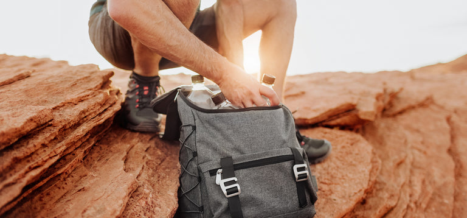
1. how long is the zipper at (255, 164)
Approximately 17.8 centimeters
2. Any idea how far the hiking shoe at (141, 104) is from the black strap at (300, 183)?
Approximately 50.9 centimeters
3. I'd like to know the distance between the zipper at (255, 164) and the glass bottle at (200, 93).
Approximately 21.8 centimeters
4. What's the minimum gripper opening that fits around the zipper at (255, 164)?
Approximately 1.4 centimeters
